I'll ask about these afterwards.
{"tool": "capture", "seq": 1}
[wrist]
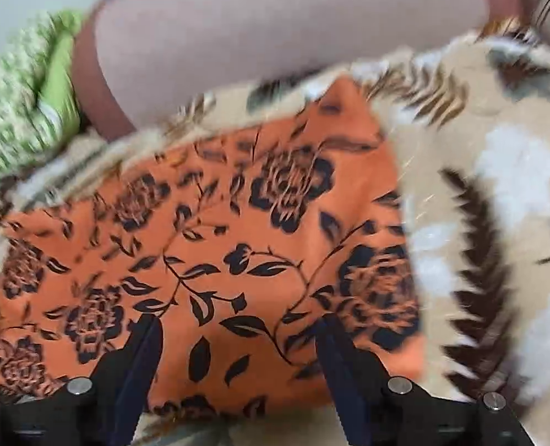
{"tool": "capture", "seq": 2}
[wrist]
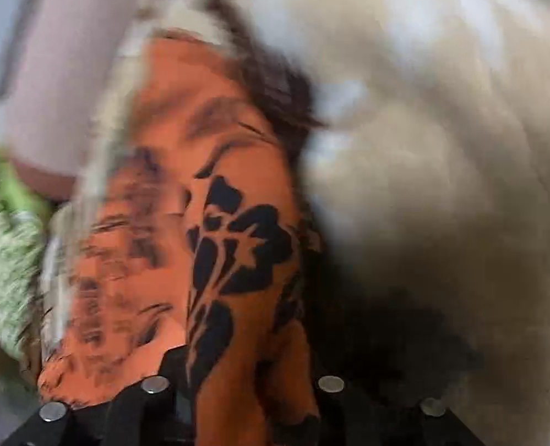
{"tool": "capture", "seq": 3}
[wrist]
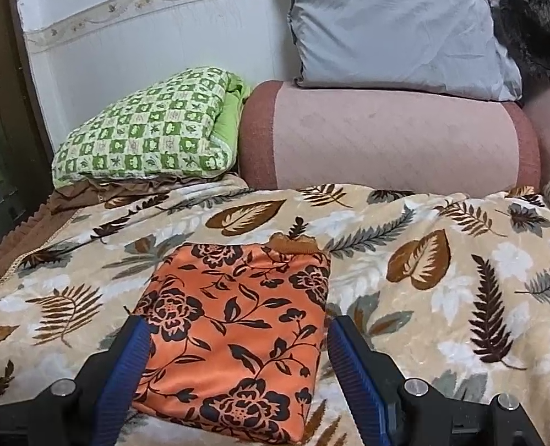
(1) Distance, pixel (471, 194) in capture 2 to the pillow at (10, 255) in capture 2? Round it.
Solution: 30 inches
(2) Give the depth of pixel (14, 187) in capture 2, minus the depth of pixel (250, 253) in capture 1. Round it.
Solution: 14 inches
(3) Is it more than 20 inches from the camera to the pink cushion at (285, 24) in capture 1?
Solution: no
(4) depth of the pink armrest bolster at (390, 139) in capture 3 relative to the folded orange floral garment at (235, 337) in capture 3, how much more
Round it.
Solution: 15 inches
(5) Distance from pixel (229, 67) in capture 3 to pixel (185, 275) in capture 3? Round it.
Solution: 31 inches
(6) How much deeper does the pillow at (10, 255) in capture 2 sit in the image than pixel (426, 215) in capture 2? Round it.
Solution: 18 inches
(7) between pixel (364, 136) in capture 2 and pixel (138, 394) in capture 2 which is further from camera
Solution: pixel (364, 136) in capture 2
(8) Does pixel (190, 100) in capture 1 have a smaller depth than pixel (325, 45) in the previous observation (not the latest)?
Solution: no
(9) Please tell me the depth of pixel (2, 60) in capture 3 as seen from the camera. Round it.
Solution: 33 inches
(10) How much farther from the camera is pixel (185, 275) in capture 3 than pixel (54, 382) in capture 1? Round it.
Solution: 8 inches
